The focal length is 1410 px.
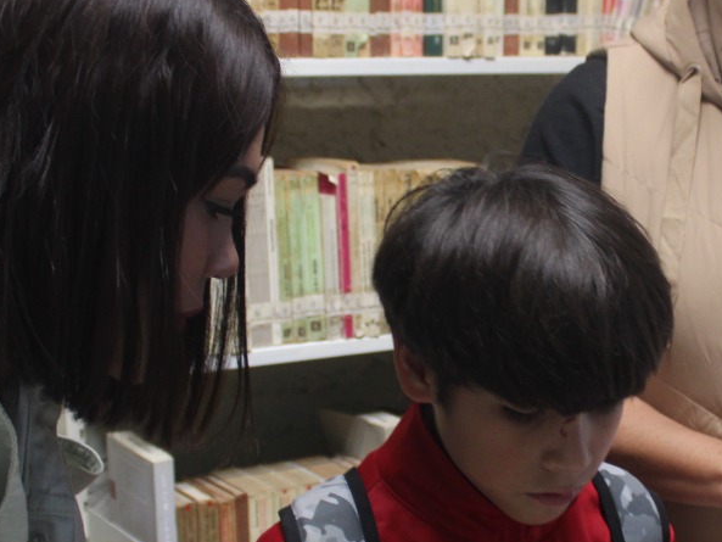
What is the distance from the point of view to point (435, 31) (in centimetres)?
239

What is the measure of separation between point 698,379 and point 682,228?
0.16 metres

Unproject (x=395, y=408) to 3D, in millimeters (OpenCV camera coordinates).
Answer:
(67, 267, 2728)

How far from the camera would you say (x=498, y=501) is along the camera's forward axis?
111 centimetres

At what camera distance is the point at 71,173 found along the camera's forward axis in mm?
774

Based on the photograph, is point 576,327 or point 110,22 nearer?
point 110,22

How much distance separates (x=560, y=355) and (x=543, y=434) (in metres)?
0.07

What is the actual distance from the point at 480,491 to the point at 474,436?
0.17ft

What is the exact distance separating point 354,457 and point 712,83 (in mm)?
1232

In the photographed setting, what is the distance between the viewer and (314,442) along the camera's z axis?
2725 millimetres

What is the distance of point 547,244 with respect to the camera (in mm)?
1066

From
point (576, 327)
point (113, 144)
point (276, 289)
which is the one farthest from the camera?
point (276, 289)

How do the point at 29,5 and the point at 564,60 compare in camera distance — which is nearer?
the point at 29,5

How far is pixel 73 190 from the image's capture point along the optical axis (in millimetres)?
775

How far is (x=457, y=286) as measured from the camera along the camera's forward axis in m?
1.07

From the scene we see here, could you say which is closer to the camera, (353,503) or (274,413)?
(353,503)

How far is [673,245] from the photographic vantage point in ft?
4.66

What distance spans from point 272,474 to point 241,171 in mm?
1637

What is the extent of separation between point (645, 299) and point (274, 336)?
1.28m

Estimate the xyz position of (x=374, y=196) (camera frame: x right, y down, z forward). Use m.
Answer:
(0.02, -0.12, 2.35)

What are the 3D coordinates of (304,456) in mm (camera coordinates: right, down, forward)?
(-105, 355, 2714)

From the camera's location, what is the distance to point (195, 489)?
7.66 feet

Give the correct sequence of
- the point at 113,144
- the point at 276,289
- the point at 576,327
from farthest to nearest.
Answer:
the point at 276,289
the point at 576,327
the point at 113,144
